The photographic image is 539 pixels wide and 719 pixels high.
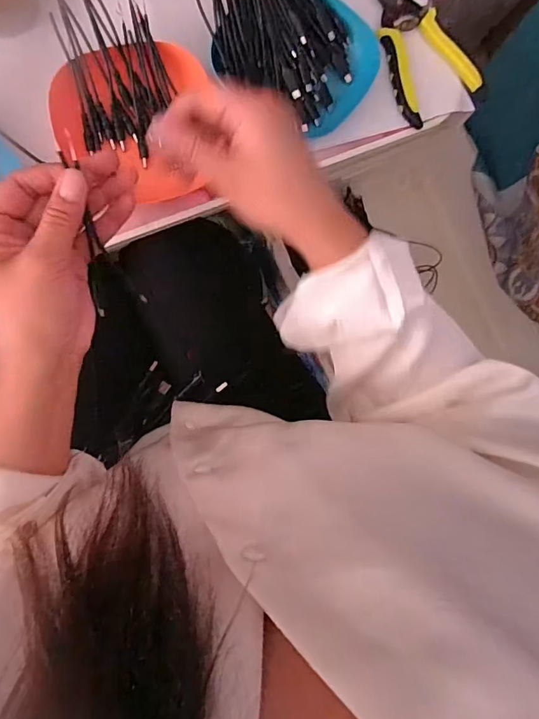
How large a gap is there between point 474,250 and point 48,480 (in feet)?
3.060

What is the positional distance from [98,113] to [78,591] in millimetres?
358

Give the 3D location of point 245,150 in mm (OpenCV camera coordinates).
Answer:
(-15, -127, 270)

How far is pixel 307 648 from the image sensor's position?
8.17 inches

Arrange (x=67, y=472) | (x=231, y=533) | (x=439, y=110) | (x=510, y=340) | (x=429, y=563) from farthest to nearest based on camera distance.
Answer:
(x=510, y=340) → (x=439, y=110) → (x=67, y=472) → (x=231, y=533) → (x=429, y=563)

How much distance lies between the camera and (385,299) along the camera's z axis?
316 millimetres

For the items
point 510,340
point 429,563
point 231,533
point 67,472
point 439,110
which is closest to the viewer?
point 429,563

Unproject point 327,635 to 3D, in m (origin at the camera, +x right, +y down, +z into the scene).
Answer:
(0.022, 0.111, 0.210)

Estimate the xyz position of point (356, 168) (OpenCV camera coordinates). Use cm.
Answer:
(15.3, -34.5, 82.3)

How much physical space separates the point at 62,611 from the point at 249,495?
11.1cm

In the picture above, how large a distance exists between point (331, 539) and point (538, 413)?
0.167 meters

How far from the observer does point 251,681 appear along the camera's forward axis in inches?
7.94

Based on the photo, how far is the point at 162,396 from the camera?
19.04 inches

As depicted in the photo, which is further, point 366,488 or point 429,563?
point 366,488

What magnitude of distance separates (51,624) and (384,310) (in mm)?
249

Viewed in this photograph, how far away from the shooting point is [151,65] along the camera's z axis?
14.61 inches

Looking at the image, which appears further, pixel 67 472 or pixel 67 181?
pixel 67 472

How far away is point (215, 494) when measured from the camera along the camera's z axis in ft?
0.934

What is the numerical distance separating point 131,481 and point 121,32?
35.6cm

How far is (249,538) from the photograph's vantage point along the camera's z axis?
0.258m

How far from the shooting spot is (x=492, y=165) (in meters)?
0.827

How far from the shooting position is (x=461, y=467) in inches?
11.08
